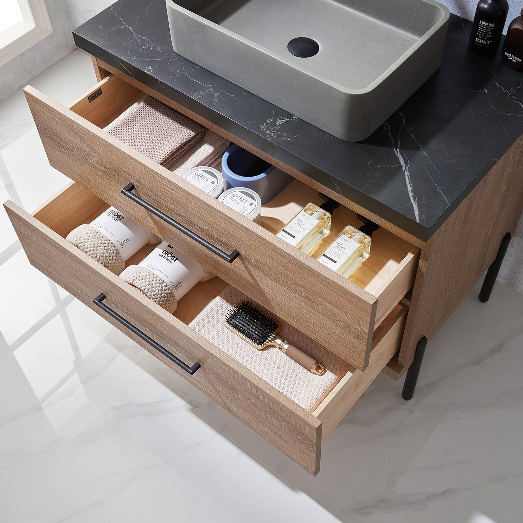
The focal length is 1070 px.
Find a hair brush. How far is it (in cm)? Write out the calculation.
Pixel: (264, 333)
Opposite edges: (230, 309), (322, 372)
Size in pixels = √((322 − 230)² + (372 − 309)²) = 112 px
Actual size ≈ 22.5 cm
Distance = focal length × actual size / size in pixels = 1070 × 22.5 / 112 = 215.0 cm
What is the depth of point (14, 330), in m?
2.621
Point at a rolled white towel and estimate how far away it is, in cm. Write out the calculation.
Pixel: (165, 275)
Opposite edges: (122, 278), (213, 273)
Size in pixels = √((213 − 122)² + (278 − 273)²) = 91 px
Actual size ≈ 18.6 cm
Distance = focal length × actual size / size in pixels = 1070 × 18.6 / 91 = 218.7 cm
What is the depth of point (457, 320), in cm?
260.3
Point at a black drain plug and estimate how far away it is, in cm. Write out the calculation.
Pixel: (303, 47)
Opposite edges: (287, 46), (319, 47)
Size in pixels = √((319 − 287)² + (47 − 46)²) = 32 px
Actual size ≈ 6.3 cm
Distance = focal length × actual size / size in pixels = 1070 × 6.3 / 32 = 210.7 cm
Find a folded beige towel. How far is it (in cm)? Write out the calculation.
Pixel: (272, 356)
Opposite edges: (201, 312), (331, 389)
Size in pixels = √((331 − 201)² + (389 − 312)²) = 151 px
Actual size ≈ 30.2 cm
Distance = focal length × actual size / size in pixels = 1070 × 30.2 / 151 = 214.0 cm
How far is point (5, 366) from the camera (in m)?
2.564
